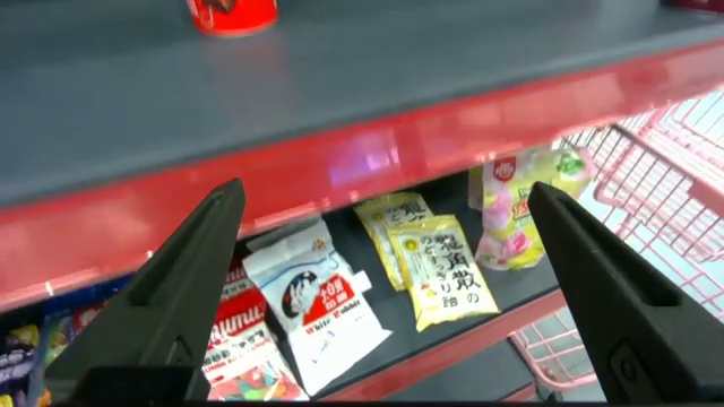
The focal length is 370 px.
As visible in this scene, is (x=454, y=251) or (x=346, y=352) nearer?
(x=346, y=352)

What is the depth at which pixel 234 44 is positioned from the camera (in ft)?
0.882

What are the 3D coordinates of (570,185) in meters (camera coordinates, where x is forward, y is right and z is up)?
(0.546, 0.312, 0.035)

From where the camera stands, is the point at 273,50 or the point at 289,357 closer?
the point at 273,50

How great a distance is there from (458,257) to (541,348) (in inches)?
20.37

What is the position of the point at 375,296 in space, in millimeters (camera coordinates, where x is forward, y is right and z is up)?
(586, 24, -137)

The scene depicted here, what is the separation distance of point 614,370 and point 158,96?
245 mm

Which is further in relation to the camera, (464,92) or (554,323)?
(554,323)

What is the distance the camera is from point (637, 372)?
7.6cm

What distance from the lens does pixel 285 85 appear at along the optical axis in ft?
0.726

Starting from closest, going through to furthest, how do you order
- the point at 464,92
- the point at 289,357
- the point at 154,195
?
the point at 154,195 → the point at 464,92 → the point at 289,357

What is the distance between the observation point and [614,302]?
83 millimetres

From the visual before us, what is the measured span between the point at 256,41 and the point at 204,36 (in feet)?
0.146

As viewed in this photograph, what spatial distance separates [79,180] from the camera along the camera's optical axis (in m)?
0.167

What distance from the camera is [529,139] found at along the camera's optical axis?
9.21 inches

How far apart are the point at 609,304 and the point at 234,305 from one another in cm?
51.5

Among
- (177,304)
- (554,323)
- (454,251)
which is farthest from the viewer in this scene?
(554,323)

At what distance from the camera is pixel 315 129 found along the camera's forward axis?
191 mm

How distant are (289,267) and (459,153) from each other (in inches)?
15.86

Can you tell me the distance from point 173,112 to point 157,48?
0.098m

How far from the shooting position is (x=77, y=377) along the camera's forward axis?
6.2 cm

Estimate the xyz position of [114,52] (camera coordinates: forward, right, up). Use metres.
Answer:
(0.264, -0.175, 0.112)

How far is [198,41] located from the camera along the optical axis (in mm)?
274
